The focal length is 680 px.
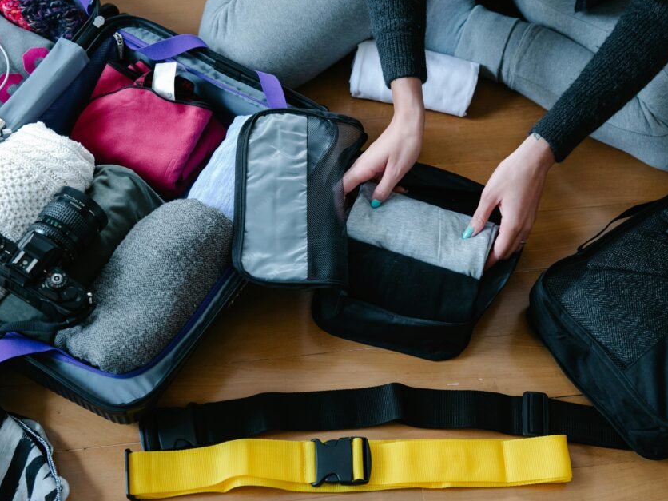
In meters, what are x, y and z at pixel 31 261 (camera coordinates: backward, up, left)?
(-0.84, -0.01, 0.38)

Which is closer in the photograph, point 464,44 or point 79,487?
point 79,487

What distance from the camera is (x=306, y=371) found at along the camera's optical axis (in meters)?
1.05

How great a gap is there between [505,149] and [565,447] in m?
0.54

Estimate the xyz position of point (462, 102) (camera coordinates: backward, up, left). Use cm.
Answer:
(-124, 27, -23)

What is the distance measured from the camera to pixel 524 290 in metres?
1.13

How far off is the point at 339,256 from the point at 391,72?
0.91 feet

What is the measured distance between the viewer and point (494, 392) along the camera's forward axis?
103cm

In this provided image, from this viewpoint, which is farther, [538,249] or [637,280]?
[538,249]

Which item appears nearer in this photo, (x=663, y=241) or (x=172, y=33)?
(x=663, y=241)

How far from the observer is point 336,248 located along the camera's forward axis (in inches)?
38.3

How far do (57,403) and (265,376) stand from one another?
31 cm

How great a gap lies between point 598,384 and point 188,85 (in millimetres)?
802

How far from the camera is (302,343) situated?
3.51 ft

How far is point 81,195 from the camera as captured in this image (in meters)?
0.90

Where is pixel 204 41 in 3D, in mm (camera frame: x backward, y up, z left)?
(-1205, 372, 231)

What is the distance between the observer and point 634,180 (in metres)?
1.22

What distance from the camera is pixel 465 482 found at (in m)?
0.97

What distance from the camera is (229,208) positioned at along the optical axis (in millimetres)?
1012

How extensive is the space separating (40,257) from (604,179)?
94 cm

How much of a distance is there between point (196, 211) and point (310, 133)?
21 centimetres
